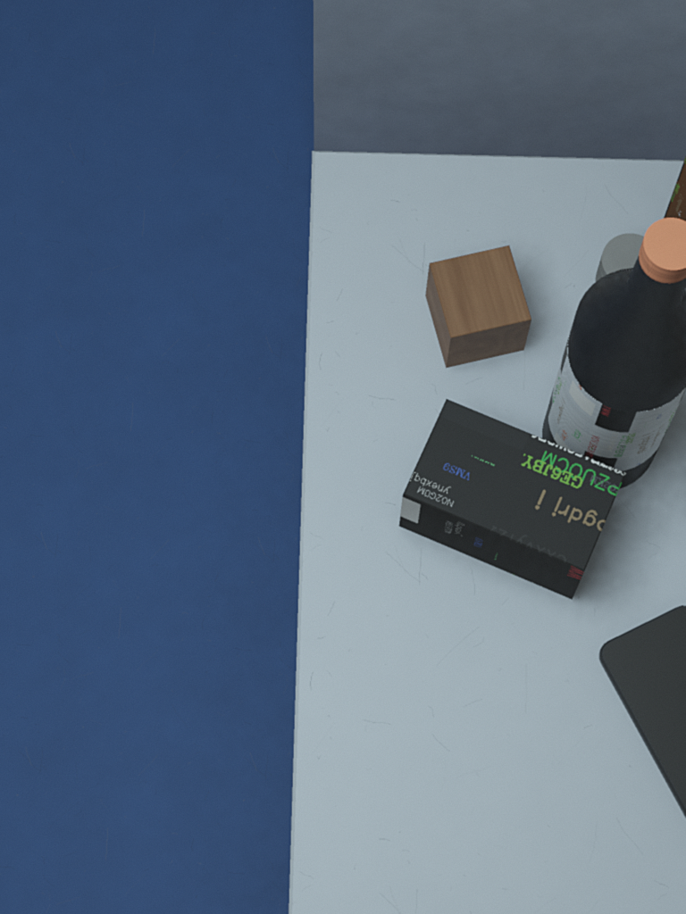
1. How far off is the bottle seen at (625, 359) from whoever took this picture (feet)?
3.9
2. Give me the depth of the point at (440, 514). Report lengths in feet.
4.3
3. The point at (414, 672) is how far from the camera (feet)?
4.4
4. Tell me the distance from the viewpoint to the cube seen at (477, 306). Report lengths in feet.
4.5
5. Estimate depth: the box seen at (509, 498). Report lengths in feet.
4.3
6. Is the camera more than 7.6 feet away from the point at (526, 489)? Answer yes or no.
no
7. What's the camera's distance to the point at (121, 326) (feet)?
7.4
8. Find the distance between the point at (579, 388) and the camera. Report lengths in feet.
4.1
